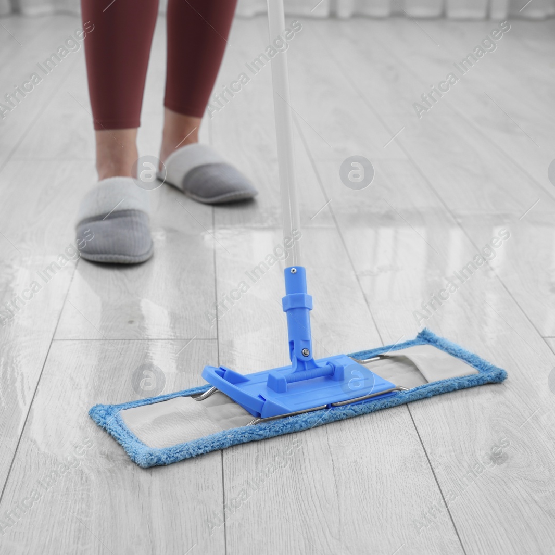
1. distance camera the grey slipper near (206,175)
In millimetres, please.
1860 millimetres
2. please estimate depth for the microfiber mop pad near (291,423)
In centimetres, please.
125 centimetres
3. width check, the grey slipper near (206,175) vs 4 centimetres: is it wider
yes
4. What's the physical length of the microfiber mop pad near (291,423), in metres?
0.40 metres
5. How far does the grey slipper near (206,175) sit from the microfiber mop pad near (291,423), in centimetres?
70 centimetres
